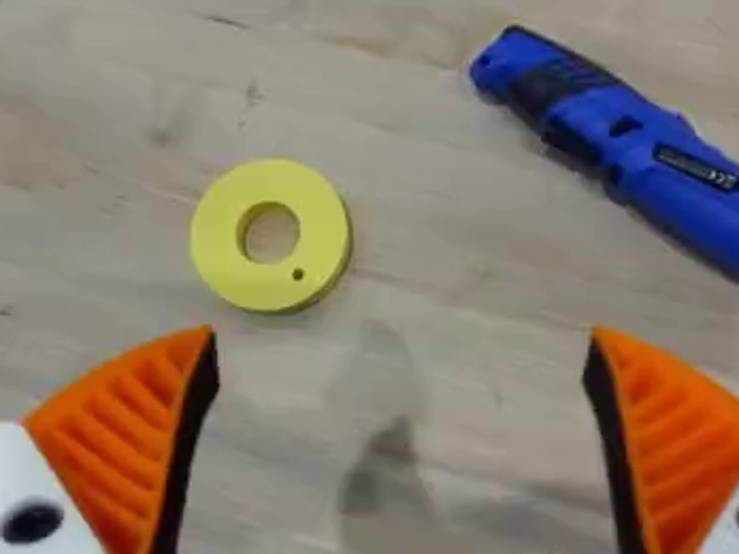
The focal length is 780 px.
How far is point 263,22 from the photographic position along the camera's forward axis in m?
0.489

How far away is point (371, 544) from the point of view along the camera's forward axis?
16.02 inches

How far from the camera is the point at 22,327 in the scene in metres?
0.454

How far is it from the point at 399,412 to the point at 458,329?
57mm

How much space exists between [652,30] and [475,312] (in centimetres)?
20.1

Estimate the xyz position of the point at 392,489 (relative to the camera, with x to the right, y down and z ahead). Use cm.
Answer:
(1.3, 11.4, 41.3)

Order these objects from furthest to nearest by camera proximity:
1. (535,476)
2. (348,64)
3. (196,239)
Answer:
(348,64)
(196,239)
(535,476)

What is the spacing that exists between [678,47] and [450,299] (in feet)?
0.664

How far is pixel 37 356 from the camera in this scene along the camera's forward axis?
44.9 cm

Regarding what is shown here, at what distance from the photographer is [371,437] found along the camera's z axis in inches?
16.57

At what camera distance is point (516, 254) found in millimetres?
439

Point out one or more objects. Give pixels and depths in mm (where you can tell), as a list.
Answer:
- flat yellow ring [271,235]
- screwdriver [644,152]: 405 mm

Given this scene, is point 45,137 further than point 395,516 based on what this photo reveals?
Yes

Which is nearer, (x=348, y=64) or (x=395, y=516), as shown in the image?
(x=395, y=516)

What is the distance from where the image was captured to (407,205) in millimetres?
452

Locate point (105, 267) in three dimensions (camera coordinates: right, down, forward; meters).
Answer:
(-0.154, -0.005, 0.459)

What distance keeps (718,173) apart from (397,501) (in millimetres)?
237

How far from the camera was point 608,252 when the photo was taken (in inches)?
17.12
